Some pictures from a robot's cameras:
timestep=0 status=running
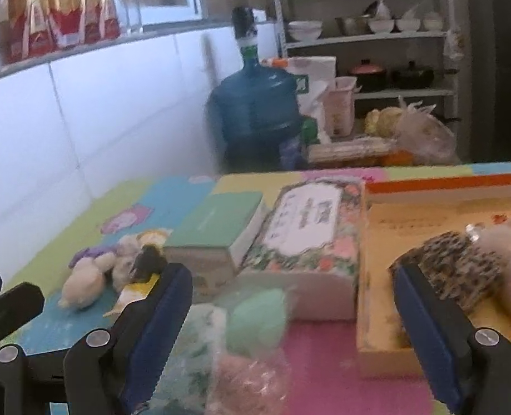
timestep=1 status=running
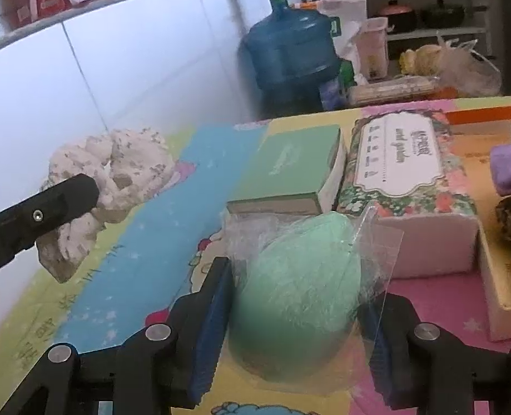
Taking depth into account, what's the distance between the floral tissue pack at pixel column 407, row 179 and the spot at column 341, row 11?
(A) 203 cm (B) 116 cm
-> (B) 116 cm
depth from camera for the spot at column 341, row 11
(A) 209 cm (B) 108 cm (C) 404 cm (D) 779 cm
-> (B) 108 cm
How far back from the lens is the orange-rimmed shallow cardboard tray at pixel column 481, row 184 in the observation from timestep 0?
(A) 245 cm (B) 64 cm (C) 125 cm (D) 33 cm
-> (D) 33 cm
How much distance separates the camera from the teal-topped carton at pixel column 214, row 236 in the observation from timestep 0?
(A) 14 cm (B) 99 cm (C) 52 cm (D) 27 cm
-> (D) 27 cm
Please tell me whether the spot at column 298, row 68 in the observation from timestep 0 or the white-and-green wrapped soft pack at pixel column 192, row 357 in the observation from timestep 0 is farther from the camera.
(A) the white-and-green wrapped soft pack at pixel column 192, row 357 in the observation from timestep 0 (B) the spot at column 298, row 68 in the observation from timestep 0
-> (B) the spot at column 298, row 68 in the observation from timestep 0
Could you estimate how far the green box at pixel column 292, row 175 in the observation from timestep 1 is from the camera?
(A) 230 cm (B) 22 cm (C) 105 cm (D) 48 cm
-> (B) 22 cm
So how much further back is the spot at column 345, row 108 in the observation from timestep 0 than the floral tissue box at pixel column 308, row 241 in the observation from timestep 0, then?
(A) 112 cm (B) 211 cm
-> (A) 112 cm
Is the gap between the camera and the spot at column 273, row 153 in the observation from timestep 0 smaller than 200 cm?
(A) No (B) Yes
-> (B) Yes
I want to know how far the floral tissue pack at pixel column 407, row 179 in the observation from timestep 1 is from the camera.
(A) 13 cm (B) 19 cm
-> (B) 19 cm
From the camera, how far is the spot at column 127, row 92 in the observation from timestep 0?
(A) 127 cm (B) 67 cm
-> (B) 67 cm
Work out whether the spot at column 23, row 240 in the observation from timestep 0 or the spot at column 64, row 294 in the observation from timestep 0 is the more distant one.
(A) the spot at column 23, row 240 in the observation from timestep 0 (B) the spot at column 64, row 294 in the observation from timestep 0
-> (A) the spot at column 23, row 240 in the observation from timestep 0
